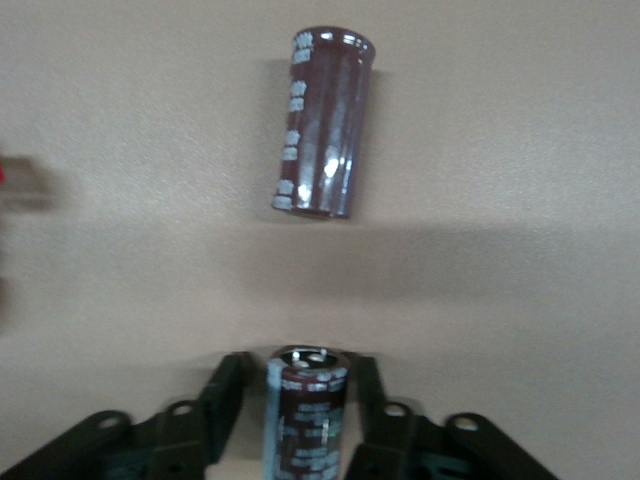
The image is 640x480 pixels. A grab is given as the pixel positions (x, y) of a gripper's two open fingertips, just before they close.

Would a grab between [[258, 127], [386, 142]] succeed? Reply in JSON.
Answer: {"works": true}

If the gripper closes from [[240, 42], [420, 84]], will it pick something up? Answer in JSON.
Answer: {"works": true}

